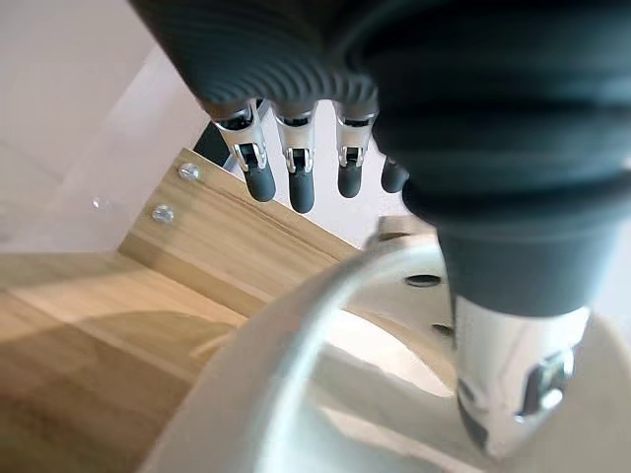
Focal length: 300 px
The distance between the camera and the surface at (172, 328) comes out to 10.1 cm.
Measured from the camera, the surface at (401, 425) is 11.8 cm away.
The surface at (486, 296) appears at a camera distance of 6.1 cm.
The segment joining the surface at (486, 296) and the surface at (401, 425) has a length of 8.3 cm.
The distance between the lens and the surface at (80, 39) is 17.2 cm.
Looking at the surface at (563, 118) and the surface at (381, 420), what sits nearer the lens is the surface at (563, 118).
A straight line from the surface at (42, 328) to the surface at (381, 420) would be 11.4 cm long.
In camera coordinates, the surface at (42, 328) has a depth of 6.6 cm.
